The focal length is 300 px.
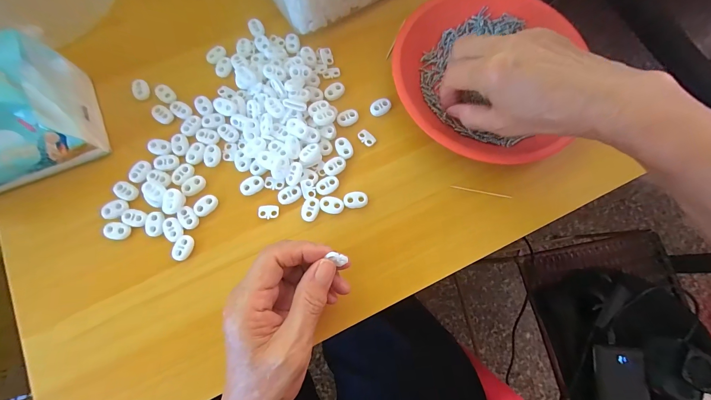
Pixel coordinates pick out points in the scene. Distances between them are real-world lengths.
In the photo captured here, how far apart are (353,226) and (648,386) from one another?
484mm

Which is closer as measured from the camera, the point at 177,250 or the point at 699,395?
the point at 177,250

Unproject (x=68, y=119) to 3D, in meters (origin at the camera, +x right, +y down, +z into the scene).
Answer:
(-0.241, -0.068, 0.254)

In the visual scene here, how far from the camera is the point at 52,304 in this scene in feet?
0.843

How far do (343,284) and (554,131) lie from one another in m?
0.198

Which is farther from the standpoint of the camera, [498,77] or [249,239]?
[249,239]

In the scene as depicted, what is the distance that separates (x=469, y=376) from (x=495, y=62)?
1.221 ft

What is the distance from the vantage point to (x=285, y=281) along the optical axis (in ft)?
0.767

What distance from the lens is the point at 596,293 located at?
41.1 cm

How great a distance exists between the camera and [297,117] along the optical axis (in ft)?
0.966

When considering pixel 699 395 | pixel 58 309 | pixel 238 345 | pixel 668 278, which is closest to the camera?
pixel 238 345

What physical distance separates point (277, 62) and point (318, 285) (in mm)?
230

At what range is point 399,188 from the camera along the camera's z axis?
28.6 centimetres

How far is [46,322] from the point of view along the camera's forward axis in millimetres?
254

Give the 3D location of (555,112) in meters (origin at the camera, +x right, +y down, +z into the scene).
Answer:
(0.141, -0.062, 0.213)

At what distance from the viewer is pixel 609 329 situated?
430mm

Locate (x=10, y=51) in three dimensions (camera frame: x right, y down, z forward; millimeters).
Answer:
(-261, -113, 228)

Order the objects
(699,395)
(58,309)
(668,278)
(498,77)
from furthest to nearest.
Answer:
1. (668,278)
2. (699,395)
3. (58,309)
4. (498,77)

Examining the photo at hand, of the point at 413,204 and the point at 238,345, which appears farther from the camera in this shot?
the point at 413,204

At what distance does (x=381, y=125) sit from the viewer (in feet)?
1.002

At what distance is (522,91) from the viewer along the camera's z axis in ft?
0.716

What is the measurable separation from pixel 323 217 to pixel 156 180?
0.156 meters

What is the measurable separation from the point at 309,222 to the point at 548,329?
41.2 cm
